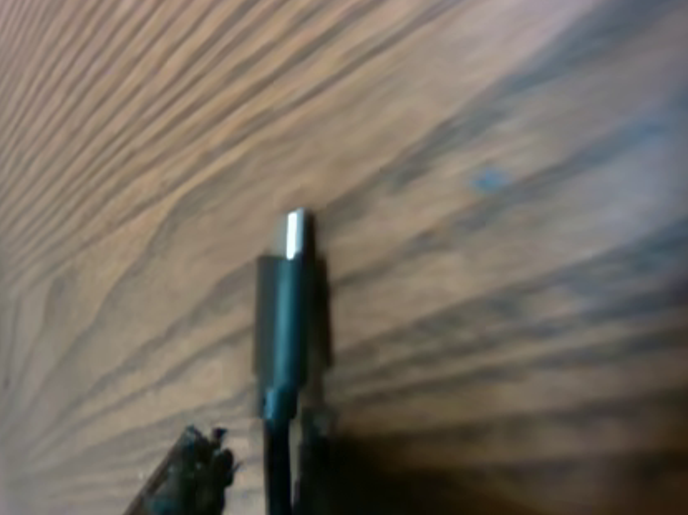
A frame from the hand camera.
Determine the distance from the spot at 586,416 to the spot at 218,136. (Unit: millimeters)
around 75 mm

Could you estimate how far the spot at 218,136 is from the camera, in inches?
around 4.0 in

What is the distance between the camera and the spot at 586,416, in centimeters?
around 6.9 cm

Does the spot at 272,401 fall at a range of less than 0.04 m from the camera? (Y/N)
N

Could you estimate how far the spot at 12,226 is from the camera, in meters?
around 0.181 m

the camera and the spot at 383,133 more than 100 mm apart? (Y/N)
N

